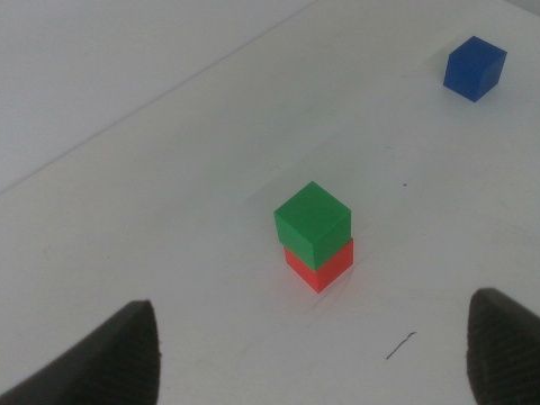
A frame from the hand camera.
If this picture were rotated 180 degrees, would the small deep-blue cube at pixel 476,61 end up to the left or right of the green cube at pixel 314,215?
left
Would cropping away the right half of this picture keep the small deep-blue cube at pixel 476,61 in view?
no
Discarding the one that sits higher in the picture, which of the small deep-blue cube at pixel 476,61 or the green cube at pixel 314,215 is kept?
the green cube
